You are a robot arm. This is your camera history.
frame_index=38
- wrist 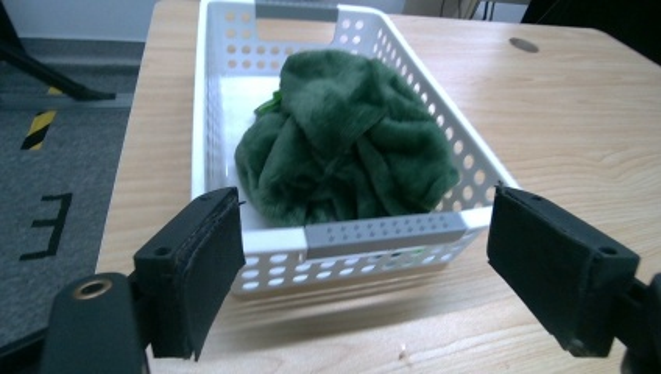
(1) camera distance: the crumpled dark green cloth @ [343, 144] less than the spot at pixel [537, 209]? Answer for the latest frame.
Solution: No.
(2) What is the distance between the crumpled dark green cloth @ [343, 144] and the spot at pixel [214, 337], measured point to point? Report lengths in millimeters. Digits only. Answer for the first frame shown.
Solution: 129
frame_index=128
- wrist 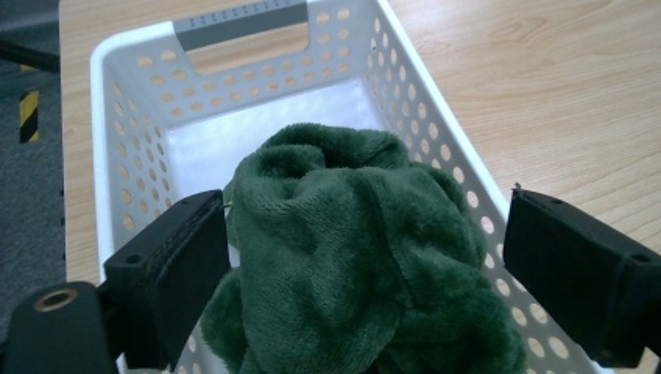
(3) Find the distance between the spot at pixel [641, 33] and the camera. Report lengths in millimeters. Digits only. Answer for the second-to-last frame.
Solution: 784
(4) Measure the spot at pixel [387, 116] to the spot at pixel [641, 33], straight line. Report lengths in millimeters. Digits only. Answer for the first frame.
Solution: 954
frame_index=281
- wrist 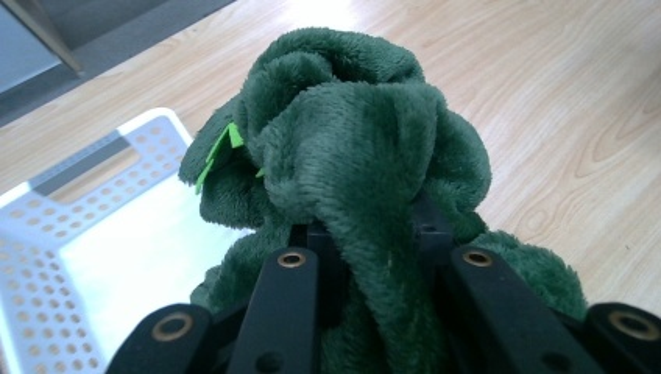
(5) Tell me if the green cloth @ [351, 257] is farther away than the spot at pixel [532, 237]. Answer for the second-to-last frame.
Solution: Yes.
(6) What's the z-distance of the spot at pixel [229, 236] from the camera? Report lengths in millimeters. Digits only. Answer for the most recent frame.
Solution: 318
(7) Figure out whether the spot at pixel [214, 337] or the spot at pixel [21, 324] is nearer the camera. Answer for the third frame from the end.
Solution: spot at pixel [214, 337]
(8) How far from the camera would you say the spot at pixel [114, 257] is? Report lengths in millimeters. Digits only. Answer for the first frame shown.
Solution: 203
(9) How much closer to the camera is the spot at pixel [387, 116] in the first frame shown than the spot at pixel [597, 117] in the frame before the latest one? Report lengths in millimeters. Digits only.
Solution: 55
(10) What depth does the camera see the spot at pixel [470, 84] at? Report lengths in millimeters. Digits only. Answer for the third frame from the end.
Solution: 422
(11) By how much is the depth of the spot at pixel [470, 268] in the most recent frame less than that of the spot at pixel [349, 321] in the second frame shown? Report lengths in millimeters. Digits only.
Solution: 46
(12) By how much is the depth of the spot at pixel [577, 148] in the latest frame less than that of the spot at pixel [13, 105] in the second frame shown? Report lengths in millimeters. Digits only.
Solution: 666
